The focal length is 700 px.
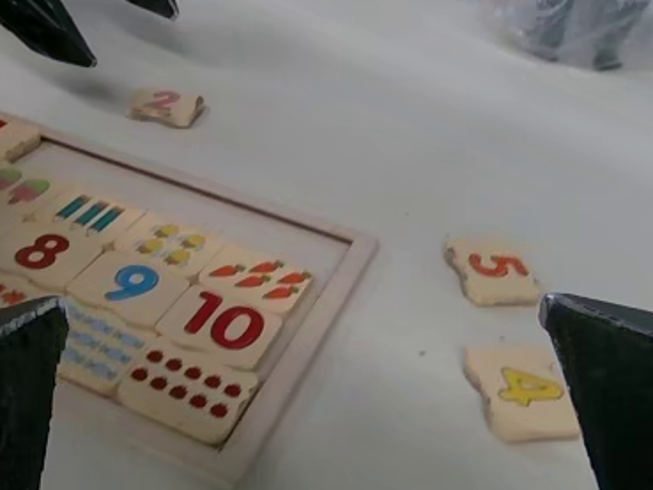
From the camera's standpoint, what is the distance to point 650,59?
18.17 inches

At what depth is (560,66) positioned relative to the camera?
45.9 cm

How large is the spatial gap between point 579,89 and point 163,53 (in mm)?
247

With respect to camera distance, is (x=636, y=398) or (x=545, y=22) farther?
(x=545, y=22)

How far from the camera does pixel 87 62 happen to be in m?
0.320

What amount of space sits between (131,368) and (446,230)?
145mm

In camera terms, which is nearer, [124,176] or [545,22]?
[124,176]

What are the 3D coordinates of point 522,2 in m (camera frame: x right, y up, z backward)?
(0.119, 0.150, -0.449)

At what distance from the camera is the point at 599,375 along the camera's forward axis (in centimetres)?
9.2

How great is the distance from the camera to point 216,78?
0.376 metres

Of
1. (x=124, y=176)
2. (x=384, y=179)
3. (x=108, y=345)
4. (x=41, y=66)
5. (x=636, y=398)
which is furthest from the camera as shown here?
(x=41, y=66)

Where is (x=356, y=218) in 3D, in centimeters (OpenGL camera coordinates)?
(1.1, 1.1, -28.8)

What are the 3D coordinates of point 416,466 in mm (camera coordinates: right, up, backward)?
(25, -62, -194)

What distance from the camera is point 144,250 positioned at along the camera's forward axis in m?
0.246

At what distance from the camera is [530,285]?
0.872 ft

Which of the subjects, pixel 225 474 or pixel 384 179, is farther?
pixel 384 179

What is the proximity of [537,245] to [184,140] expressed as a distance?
16.0cm

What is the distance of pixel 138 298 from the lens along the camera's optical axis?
0.226 m

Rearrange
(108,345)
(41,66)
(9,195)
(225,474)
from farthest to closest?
1. (41,66)
2. (9,195)
3. (108,345)
4. (225,474)

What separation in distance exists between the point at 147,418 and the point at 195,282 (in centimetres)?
6.0

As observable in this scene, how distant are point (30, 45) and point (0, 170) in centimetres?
7.8

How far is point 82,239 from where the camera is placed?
24.5 cm
